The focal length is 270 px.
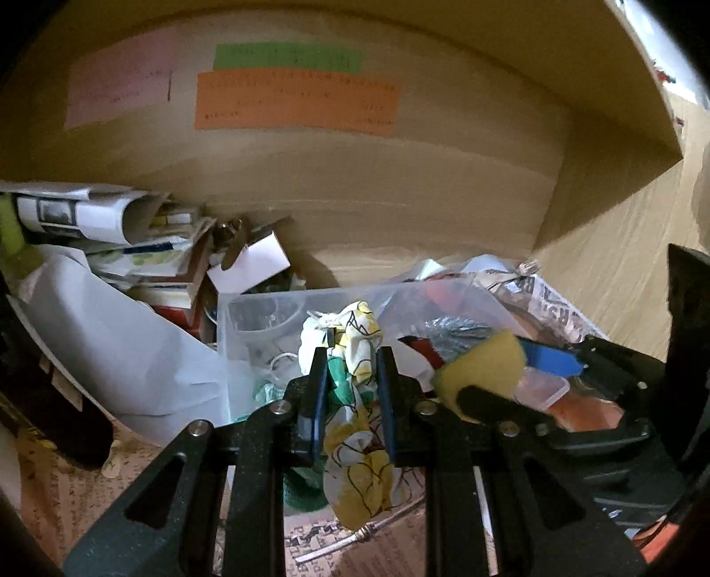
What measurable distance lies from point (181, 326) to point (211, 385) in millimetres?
58

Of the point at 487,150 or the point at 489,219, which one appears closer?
the point at 487,150

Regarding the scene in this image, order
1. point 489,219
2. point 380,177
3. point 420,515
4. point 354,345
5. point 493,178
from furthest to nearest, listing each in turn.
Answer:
point 489,219
point 493,178
point 380,177
point 420,515
point 354,345

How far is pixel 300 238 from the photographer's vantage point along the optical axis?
1.017 feet

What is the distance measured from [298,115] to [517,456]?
29.4cm

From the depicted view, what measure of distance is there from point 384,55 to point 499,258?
0.360m

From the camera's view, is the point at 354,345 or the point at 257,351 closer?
the point at 354,345

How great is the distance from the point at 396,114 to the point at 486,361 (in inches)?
10.02

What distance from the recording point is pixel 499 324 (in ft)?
0.821

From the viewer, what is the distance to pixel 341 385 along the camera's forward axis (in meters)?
0.104

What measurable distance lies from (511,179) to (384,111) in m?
0.220

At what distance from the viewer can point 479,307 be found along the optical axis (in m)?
0.277

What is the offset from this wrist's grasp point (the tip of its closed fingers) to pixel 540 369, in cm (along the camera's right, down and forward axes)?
(12.3, 2.0, 1.5)

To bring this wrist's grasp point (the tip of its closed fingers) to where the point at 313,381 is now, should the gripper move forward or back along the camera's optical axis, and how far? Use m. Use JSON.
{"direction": "back", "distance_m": 0.037}

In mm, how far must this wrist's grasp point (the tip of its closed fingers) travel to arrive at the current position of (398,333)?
177

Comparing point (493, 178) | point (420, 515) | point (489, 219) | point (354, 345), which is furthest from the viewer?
point (489, 219)

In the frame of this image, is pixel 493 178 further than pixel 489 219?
No

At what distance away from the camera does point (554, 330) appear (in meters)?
0.341

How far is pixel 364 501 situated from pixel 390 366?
2.24 inches

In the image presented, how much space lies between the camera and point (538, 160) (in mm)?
322

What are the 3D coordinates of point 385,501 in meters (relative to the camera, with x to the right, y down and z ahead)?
(0.012, 0.085, 0.083)

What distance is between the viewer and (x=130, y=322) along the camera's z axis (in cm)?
15.0

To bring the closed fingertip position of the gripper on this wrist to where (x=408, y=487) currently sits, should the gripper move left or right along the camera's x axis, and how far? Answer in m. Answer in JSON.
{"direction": "right", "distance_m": 0.021}

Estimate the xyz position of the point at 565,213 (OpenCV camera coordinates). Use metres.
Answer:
(0.355, -0.124, 0.349)

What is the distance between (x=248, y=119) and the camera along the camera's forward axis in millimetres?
214

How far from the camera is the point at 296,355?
0.251 m

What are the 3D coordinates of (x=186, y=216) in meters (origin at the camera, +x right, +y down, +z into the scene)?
(-0.155, -0.064, 0.209)
